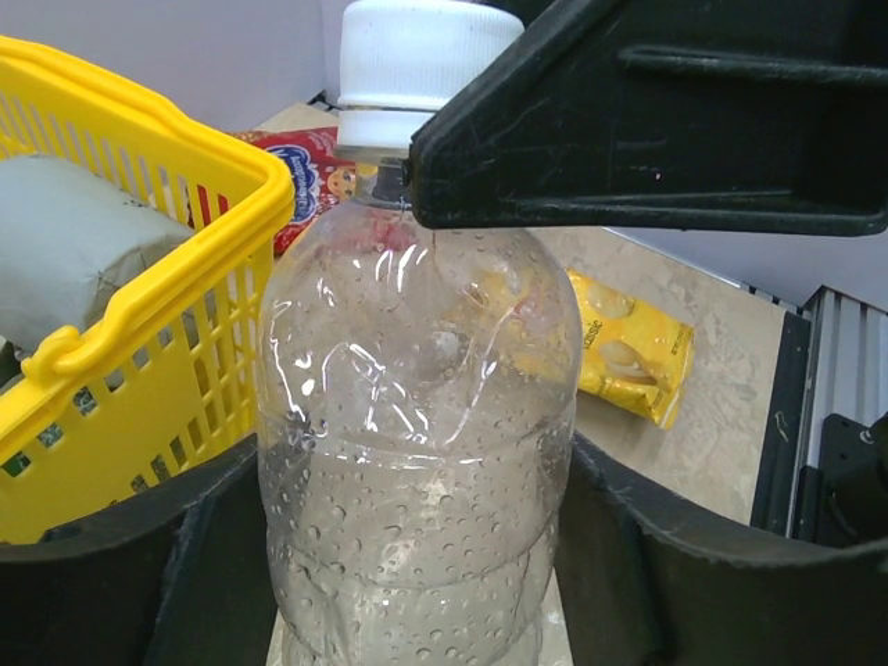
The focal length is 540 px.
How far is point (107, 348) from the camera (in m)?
0.212
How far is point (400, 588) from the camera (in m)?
0.094
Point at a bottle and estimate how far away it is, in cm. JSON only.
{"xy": [421, 347], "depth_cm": 8.5}
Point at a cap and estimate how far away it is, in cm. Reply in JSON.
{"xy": [411, 52], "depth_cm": 8.1}
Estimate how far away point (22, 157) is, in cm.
31.8
